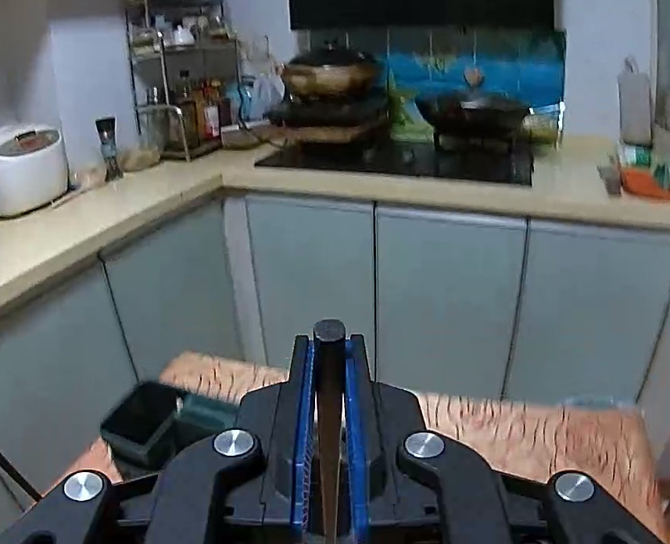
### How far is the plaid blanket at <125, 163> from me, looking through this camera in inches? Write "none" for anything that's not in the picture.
none

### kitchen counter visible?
Yes

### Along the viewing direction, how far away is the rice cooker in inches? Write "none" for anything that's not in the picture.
37.6 inches

